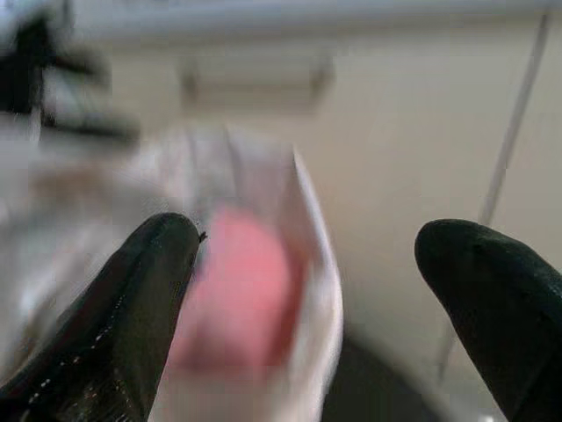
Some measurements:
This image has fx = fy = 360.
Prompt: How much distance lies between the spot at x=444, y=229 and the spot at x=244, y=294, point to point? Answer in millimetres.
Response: 341 mm

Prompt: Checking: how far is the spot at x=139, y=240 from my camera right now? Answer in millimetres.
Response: 78 mm

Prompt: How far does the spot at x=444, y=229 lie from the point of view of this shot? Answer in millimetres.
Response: 88 mm

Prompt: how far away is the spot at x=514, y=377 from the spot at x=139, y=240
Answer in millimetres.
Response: 82 mm

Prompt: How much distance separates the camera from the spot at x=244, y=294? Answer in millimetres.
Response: 406 mm

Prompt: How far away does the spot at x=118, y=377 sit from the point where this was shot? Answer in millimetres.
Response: 58 mm

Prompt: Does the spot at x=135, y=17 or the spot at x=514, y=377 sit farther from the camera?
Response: The spot at x=135, y=17

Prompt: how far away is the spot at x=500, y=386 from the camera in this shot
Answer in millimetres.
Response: 72 mm

